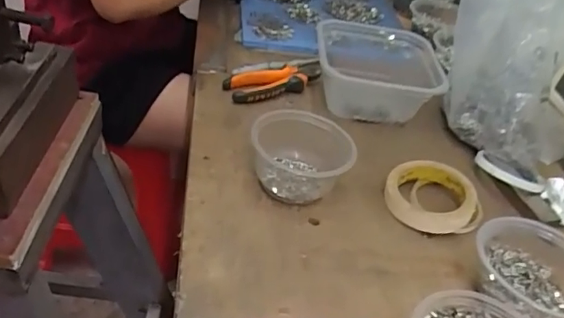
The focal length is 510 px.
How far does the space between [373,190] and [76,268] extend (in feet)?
2.73

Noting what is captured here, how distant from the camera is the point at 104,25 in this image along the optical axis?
0.94m

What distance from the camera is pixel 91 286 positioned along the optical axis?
1.03m

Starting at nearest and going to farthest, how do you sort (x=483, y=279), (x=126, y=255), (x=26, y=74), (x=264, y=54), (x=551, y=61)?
(x=483, y=279), (x=26, y=74), (x=551, y=61), (x=264, y=54), (x=126, y=255)

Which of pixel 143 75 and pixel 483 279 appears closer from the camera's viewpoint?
pixel 483 279

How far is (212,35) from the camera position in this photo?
2.803ft

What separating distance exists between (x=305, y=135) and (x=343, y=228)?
116mm

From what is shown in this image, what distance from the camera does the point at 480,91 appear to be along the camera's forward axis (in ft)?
2.30

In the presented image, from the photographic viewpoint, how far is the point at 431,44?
0.84 meters

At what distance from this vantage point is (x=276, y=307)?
1.512 feet

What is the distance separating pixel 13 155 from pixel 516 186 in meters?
0.59

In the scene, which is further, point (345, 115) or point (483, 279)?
point (345, 115)

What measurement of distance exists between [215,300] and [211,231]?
0.08 m

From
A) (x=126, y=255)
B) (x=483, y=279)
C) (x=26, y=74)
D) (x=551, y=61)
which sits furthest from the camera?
(x=126, y=255)

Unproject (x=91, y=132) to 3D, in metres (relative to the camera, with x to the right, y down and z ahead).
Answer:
(-0.278, -0.038, 0.731)

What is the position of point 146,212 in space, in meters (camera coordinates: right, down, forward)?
(-0.339, 0.134, 1.261)

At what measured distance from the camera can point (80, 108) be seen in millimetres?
699

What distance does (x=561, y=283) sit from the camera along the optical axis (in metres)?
0.54

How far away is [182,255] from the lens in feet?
1.61

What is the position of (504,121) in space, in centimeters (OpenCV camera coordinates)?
(29.5, -5.0, 68.9)

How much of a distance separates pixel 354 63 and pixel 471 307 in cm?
50.2

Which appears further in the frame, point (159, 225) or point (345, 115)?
point (159, 225)

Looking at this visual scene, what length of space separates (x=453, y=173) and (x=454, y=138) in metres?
0.13
